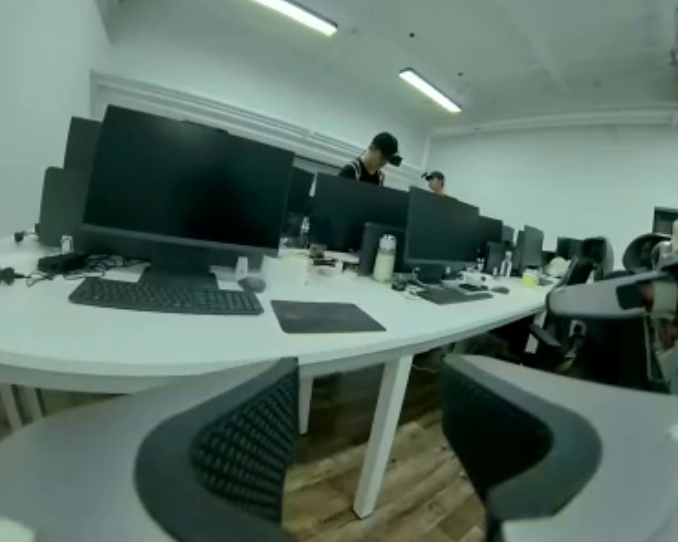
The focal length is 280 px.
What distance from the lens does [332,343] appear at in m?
0.581

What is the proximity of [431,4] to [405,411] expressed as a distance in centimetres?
369.1

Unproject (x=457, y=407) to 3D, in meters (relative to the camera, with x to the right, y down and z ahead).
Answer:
(0.046, 0.057, 0.102)

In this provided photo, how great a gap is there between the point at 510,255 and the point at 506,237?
585 millimetres

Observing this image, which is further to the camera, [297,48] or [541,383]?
[297,48]

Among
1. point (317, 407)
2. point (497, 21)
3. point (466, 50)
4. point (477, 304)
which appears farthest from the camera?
point (466, 50)

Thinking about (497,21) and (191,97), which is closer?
(497,21)

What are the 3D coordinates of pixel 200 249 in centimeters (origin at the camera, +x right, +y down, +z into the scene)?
(-41.1, -5.3, 79.2)

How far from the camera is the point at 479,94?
3429 mm

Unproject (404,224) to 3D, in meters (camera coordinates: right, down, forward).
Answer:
(0.360, -0.256, 1.485)

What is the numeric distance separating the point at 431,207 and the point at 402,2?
2.784m

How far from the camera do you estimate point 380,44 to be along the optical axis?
2.870 metres

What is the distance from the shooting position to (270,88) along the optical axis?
10.423 ft

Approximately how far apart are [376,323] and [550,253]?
9.571 ft

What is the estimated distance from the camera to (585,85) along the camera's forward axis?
2.265 meters

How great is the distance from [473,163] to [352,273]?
3.724 metres

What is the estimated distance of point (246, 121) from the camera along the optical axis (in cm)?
316.8

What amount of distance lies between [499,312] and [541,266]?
7.488 ft

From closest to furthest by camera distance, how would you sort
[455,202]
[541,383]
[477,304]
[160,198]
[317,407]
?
[541,383] < [160,198] < [477,304] < [455,202] < [317,407]

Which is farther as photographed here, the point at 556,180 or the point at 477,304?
the point at 556,180

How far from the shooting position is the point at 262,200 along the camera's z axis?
30.80 inches

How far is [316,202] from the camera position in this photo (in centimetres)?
135.1

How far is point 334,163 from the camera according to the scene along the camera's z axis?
12.714 ft
